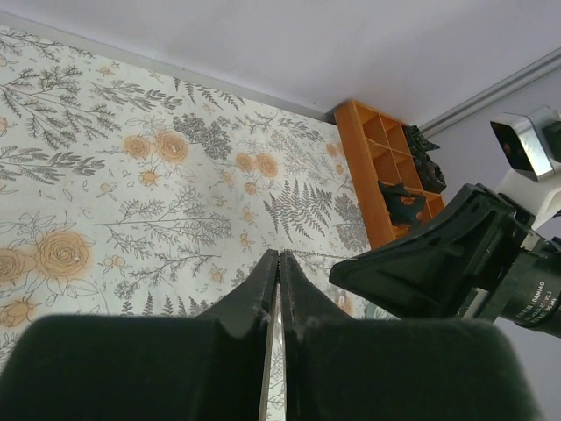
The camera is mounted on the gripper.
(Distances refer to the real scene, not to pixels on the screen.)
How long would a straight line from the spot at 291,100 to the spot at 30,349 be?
about 63.0 cm
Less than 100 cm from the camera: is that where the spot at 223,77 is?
yes
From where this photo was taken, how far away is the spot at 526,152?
about 19.7 cm
